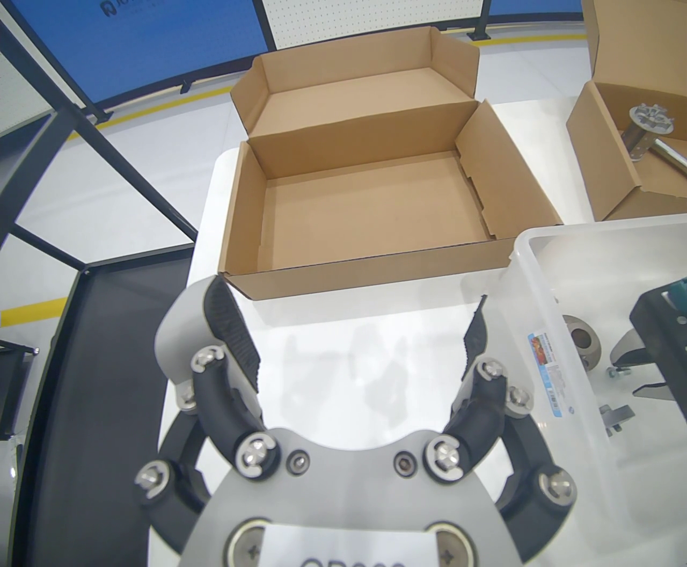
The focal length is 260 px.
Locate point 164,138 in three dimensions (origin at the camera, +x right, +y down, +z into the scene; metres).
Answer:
(-0.954, -0.813, 1.369)

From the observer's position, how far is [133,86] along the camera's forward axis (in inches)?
59.10

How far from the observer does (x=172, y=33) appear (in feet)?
4.388

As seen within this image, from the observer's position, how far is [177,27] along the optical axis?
1.323 m

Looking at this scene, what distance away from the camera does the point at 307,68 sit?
17.05 inches

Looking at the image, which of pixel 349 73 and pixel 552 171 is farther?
pixel 349 73

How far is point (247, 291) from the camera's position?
27.5 centimetres

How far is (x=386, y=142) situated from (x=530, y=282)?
0.883 ft

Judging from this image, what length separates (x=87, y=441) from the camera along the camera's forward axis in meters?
0.392

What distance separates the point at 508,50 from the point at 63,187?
2.679 m

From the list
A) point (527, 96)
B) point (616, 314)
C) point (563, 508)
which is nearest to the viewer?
point (563, 508)

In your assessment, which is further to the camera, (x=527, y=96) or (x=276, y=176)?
(x=527, y=96)

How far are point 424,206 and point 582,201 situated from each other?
19.7 centimetres

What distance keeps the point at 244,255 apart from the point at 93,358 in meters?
0.444

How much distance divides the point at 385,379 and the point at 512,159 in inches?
10.68

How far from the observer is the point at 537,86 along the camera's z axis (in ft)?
3.906

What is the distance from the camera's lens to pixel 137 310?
0.509 meters

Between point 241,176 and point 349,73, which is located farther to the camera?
point 349,73

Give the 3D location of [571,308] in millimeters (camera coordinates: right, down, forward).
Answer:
(242, 24, 253)

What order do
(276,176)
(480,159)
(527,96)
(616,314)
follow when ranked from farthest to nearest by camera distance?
(527,96) → (276,176) → (480,159) → (616,314)

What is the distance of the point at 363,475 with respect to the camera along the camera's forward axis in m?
0.061

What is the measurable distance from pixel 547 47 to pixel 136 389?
2441 millimetres

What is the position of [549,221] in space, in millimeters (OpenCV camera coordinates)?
(198, -60, 230)
